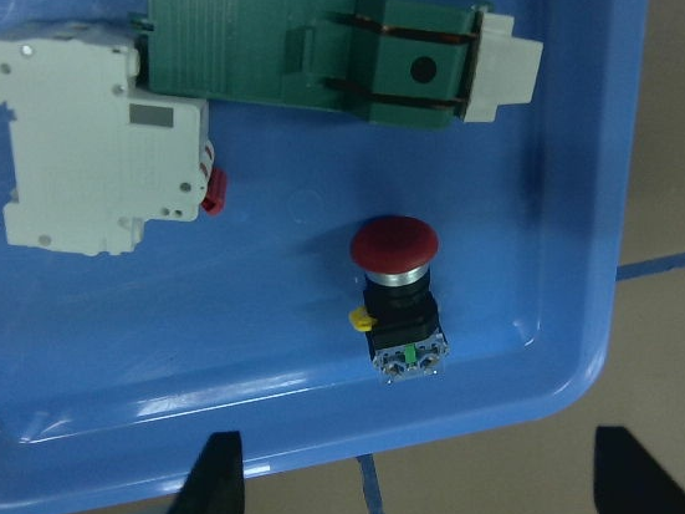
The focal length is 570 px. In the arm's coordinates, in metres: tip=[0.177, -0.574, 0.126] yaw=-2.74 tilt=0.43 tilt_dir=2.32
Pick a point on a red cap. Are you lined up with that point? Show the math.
Red cap: pixel (394, 244)
Going straight down, the gripper lands at: (362, 261)
Offset right in the image ≈ 0.014 m
Offset up in the image ≈ 0.007 m
Image right, in the arm's axes = (cos(yaw), sin(yaw)) = (cos(-2.74), sin(-2.74)) = (-0.920, -0.391)
Image up, in the arm's axes = (-sin(yaw), cos(yaw)) = (0.391, -0.920)
Move = offset right × image right + offset up × image up = 0.014 × (-0.920, -0.391) + 0.007 × (0.391, -0.920) = (-0.010, -0.012) m
Target = tip + move = (0.177, -0.574) + (-0.010, -0.012) = (0.167, -0.586) m
Distance to move = √((-0.010)² + (-0.012)²) = 0.016 m
Lined up (within 0.02 m)? 0.016 < 0.02, so yes
